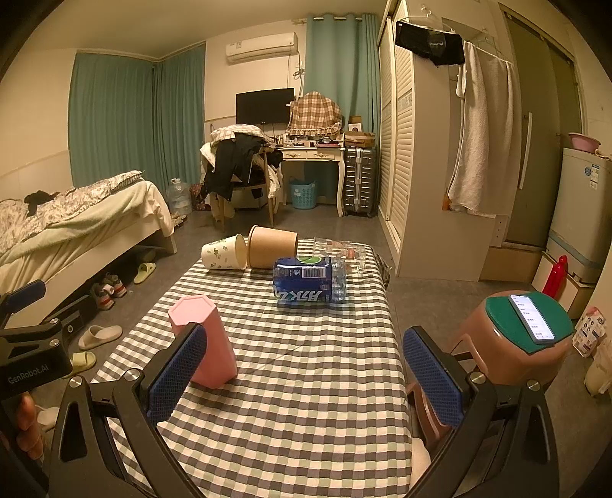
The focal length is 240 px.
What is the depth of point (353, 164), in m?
2.17
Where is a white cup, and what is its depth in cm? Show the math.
Location: (228, 253)
Endpoints: (224, 239), (224, 269)
Size in the image = 269 − 239 = 30 px
Physical size ≈ 5.9 cm
Distance from the camera = focal length × physical size / size in the image = 240 × 5.9 / 30 = 47.2 cm
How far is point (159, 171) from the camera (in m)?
3.03
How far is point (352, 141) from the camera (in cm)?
210.7
